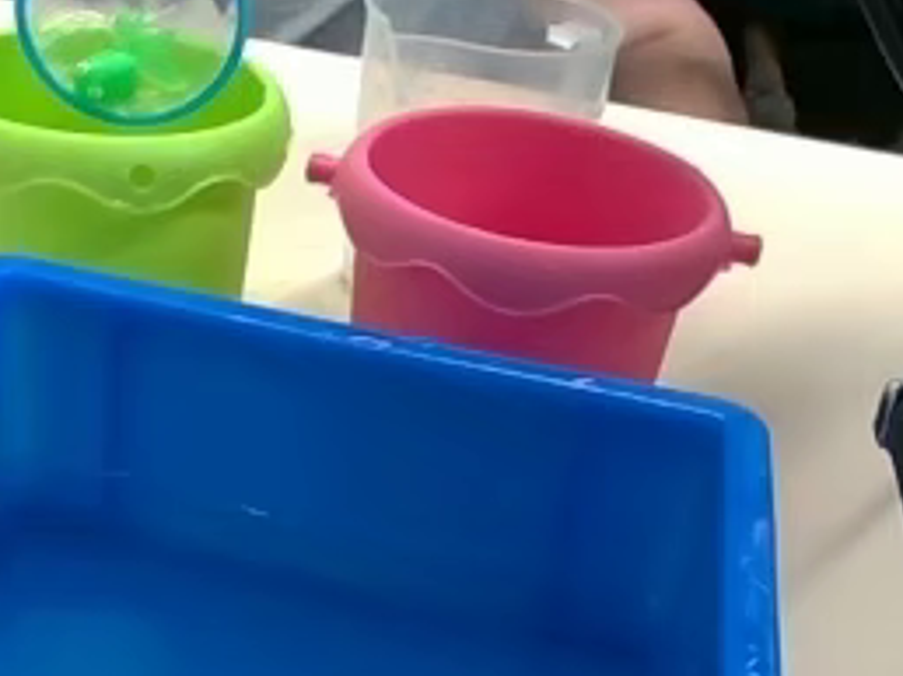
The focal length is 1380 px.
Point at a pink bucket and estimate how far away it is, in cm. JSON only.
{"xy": [460, 187], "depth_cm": 44.8}
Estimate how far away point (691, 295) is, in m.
0.379
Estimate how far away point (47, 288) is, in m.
0.347
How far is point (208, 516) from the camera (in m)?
0.356
